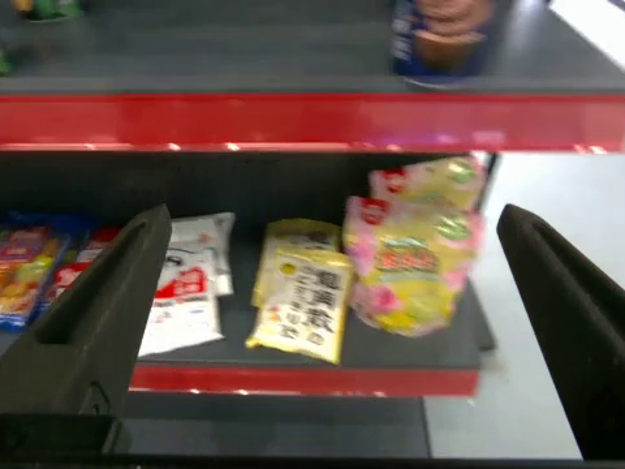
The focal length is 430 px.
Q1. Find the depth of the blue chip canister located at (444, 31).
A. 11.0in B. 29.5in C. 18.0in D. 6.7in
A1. A

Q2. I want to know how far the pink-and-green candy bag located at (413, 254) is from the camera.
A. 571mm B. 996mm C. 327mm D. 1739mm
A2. A

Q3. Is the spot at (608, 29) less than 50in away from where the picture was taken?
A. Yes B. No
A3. B

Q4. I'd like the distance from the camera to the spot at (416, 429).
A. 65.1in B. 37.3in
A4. B

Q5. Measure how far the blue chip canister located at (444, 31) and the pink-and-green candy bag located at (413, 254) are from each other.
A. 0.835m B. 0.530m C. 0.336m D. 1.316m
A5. C

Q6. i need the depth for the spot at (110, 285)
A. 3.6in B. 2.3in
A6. A

